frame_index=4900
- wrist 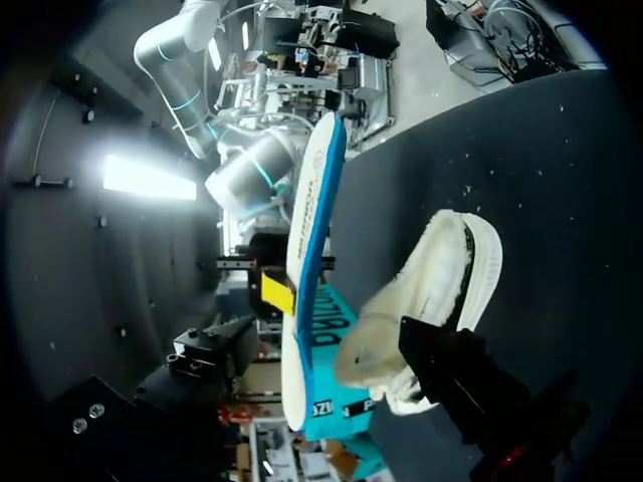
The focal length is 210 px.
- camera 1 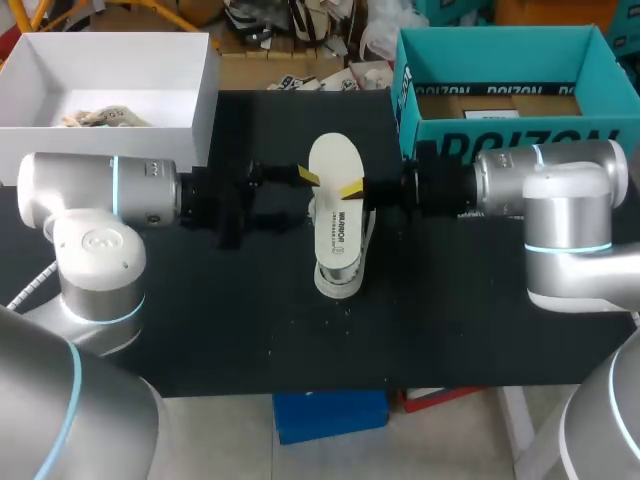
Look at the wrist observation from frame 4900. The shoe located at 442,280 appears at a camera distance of 21.2 cm.
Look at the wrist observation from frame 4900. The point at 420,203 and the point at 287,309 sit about 22.0 cm from each other.
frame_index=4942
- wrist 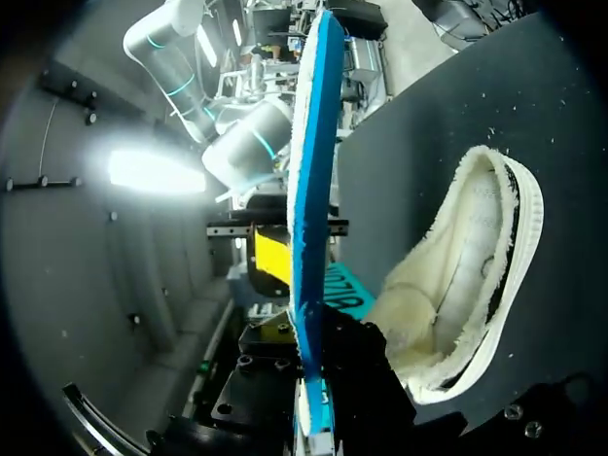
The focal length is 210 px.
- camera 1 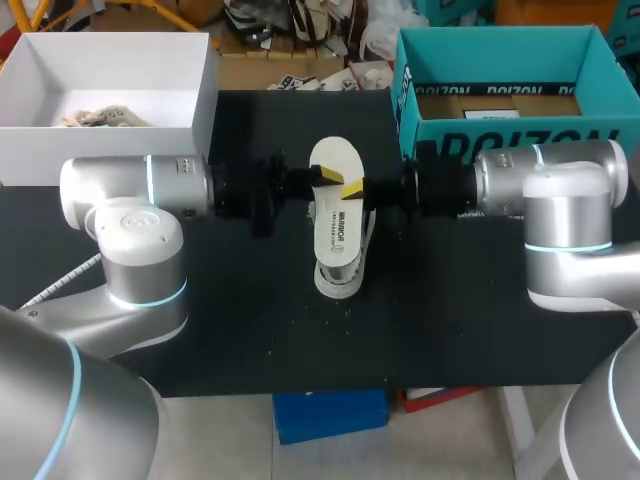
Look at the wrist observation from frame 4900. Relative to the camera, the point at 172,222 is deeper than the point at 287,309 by 350.3 cm.
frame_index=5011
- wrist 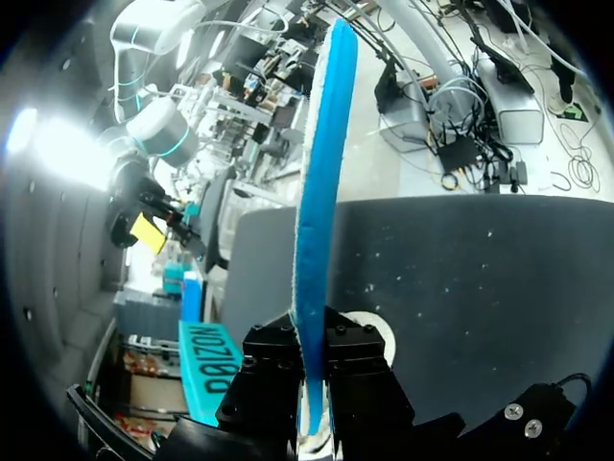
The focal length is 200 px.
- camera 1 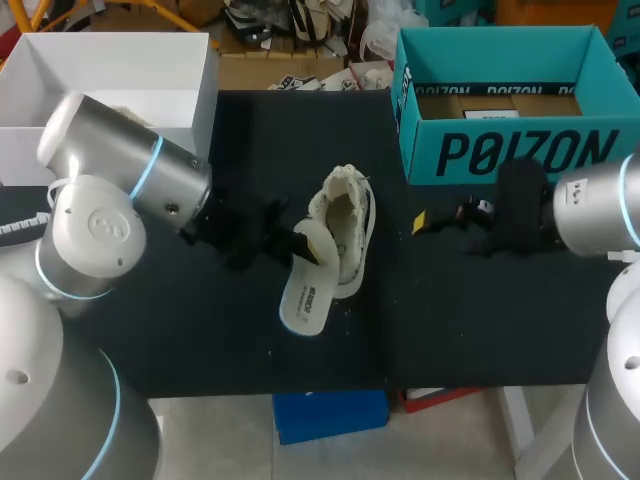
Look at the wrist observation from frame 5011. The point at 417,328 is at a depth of 16.3 cm.
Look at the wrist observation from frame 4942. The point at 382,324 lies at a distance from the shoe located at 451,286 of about 9.7 cm.
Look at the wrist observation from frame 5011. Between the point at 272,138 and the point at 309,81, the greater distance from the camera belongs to the point at 272,138.
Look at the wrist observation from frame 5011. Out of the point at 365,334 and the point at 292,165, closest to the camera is the point at 365,334.
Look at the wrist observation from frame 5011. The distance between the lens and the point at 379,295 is 20.7 cm.
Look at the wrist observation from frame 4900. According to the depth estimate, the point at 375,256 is 40.5 cm from the camera.
